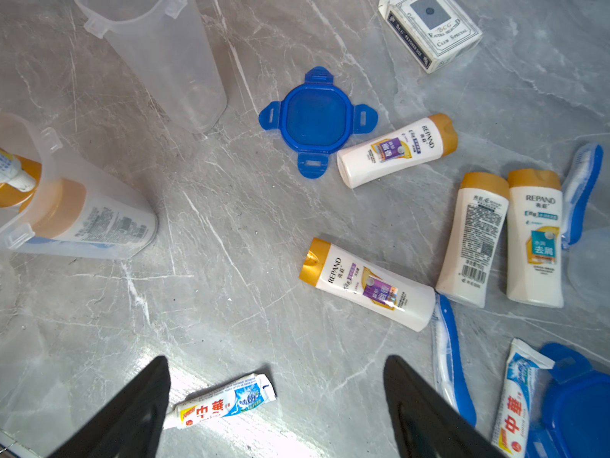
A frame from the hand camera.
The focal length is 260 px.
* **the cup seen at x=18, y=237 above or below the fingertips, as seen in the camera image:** above
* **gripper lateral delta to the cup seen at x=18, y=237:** 15.2 cm left
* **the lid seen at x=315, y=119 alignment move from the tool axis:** 4.3 cm right, 5.6 cm up
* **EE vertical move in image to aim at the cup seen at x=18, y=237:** up
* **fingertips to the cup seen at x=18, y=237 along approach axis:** 6.7 cm
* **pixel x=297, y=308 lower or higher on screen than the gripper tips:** higher
